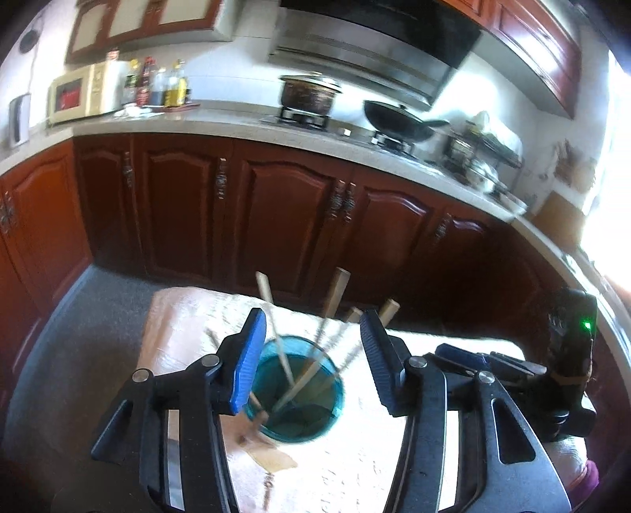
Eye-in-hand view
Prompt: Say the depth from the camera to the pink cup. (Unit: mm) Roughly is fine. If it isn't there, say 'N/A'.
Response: N/A

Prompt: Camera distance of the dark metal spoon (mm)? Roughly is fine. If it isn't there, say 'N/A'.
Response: N/A

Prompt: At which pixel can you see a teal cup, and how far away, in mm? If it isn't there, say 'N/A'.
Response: (294, 410), 258 millimeters

